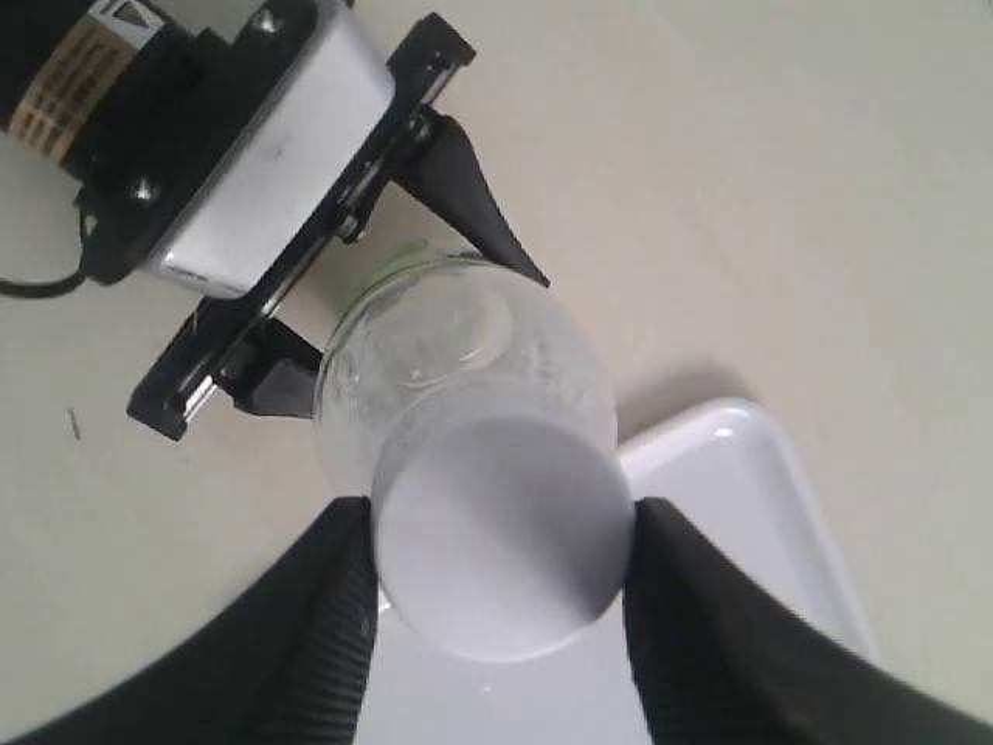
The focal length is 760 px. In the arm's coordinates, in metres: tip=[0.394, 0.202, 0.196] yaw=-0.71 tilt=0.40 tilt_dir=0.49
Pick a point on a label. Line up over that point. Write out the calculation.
Label: at (109, 38)
Going straight down, the gripper lands at: (412, 428)
Gap right in the image ≈ -0.093 m
Gap up in the image ≈ 0.117 m
Image right, in the arm's axes = (cos(yaw), sin(yaw)) = (cos(-0.71), sin(-0.71)) = (0.758, -0.652)
Image up, in the arm's axes = (-sin(yaw), cos(yaw)) = (0.652, 0.758)
Move = gap right × image right + gap up × image up = -0.093 × (0.758, -0.652) + 0.117 × (0.652, 0.758) = (0.006, 0.149) m
New position = tip + move = (0.394, 0.202) + (0.006, 0.149) = (0.400, 0.351) m
Length of the move = √(0.006² + 0.149²) = 0.149 m
Lined up before moving (within 0.02 m)? 0.149 ≥ 0.02, so no
